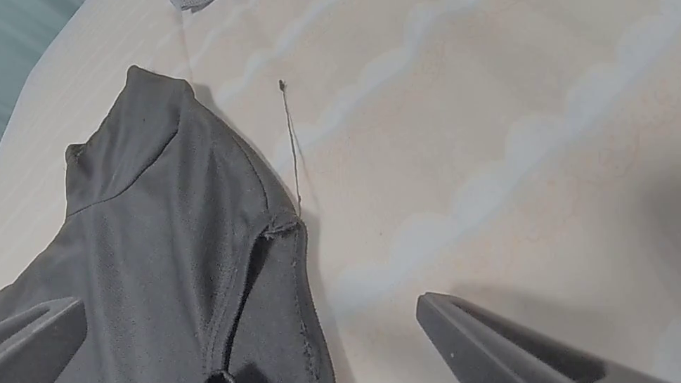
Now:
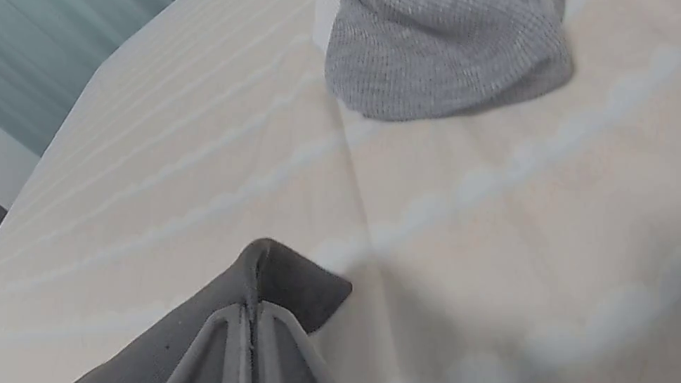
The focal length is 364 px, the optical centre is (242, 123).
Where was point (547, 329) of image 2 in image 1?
[257, 56]
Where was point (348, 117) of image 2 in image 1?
[183, 14]
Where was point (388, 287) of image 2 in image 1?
[195, 77]
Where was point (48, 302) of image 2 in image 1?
[19, 226]
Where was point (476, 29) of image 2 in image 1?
out of view
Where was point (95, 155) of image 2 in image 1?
[38, 124]
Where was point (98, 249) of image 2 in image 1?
[50, 169]
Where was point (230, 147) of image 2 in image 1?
[125, 64]
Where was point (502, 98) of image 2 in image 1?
out of view
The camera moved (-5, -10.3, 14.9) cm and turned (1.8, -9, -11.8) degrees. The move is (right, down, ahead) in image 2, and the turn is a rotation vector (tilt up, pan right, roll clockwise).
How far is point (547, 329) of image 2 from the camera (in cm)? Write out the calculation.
In image 1: (257, 56)
Lens distortion: too large to triangulate
Depth ≈ 9.3 cm
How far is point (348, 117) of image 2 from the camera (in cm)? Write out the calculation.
In image 1: (183, 14)
Lens distortion: small
With the camera's turn undone = (183, 14) rotated by (-1.8, 9, 11.8) degrees = (262, 23)
Disparity in y = 23 - 117 = -94 px
Pixels from centre = 23 - 123 = -100 px
Depth = (focal length · move down - pixels from centre · move ahead) / disparity = (364 · (-10.3) - (-100) · 14.9) / (-94) = (-3749.2 - (-1490)) / (-94) = -2259.2 / (-94) = 24.0 cm
